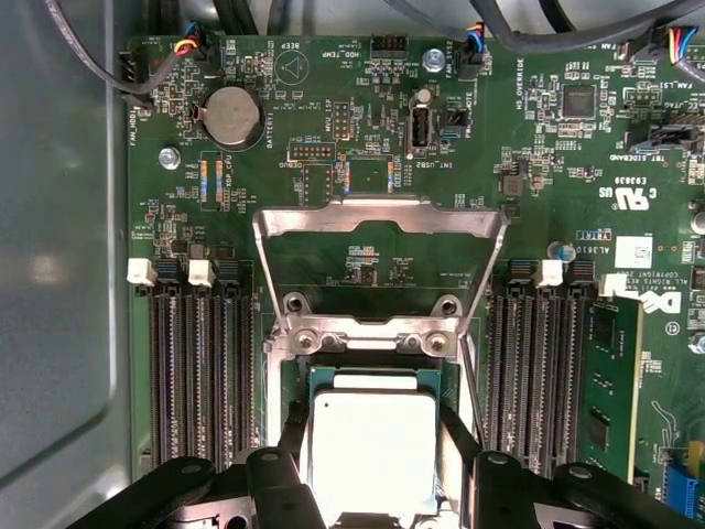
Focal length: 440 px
9 centimeters: is the spot at pixel (183, 31) farther than that from the camera?
A) No
B) Yes
B) Yes
9 centimeters: is the cpu at (375, 442) farther than that from the camera?
A) No
B) Yes
B) Yes
26 centimeters: is the green motherboard at (332, 132) farther than that from the camera?
A) Yes
B) No
B) No
20 centimeters: is the spot at pixel (562, 396) farther than that from the camera?
A) Yes
B) No
B) No
10 centimeters: is the spot at pixel (418, 52) farther than that from the camera?
A) No
B) Yes
B) Yes
20 centimeters: is the spot at pixel (42, 154) farther than that from the camera?
A) No
B) Yes
A) No
